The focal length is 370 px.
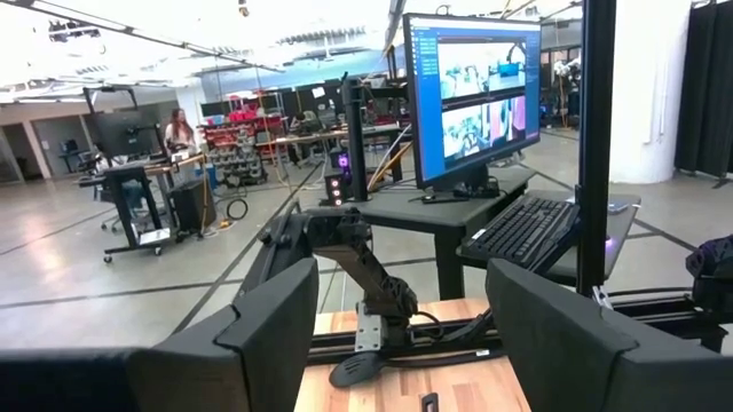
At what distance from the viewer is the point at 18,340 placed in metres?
2.56

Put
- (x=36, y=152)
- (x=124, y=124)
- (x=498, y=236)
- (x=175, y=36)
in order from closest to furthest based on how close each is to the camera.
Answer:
1. (x=498, y=236)
2. (x=124, y=124)
3. (x=175, y=36)
4. (x=36, y=152)

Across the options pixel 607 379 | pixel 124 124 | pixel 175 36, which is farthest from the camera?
pixel 175 36

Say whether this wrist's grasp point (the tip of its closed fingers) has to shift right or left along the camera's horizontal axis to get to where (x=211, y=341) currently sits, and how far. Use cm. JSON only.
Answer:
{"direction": "left", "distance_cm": 3.6}

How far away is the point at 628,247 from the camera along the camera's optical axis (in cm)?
272.3

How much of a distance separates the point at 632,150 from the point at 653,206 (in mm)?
811

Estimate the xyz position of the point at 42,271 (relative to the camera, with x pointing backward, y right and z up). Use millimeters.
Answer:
(-3694, -3292, -629)

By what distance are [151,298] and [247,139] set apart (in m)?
2.99

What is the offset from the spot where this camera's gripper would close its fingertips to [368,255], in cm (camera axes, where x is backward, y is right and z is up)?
(-44.3, -1.3, -5.0)

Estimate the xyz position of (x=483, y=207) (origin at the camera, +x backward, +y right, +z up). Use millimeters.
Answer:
(-1053, 324, 5)

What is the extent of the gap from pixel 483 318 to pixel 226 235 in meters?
3.84

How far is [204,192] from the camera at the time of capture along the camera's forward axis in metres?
4.32

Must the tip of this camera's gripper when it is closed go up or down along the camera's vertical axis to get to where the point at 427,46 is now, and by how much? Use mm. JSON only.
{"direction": "up", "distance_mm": 415}

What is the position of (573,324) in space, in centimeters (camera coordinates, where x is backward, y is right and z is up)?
(-6.9, 3.8, -2.1)

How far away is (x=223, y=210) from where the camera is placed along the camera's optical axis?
16.036 ft

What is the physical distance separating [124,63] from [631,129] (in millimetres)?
6047

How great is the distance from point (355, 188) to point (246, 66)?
15.302 ft

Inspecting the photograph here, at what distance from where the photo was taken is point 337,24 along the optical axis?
489.4cm

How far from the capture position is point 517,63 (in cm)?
119.1

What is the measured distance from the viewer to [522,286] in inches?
3.38

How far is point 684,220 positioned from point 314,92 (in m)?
4.57

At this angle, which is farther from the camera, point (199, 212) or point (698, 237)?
point (199, 212)

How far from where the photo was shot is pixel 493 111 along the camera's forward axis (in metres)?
1.13

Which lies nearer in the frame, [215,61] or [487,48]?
[487,48]

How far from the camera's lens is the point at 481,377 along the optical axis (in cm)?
63.2

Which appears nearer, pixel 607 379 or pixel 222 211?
pixel 607 379

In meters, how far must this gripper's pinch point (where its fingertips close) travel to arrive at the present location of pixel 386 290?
0.54
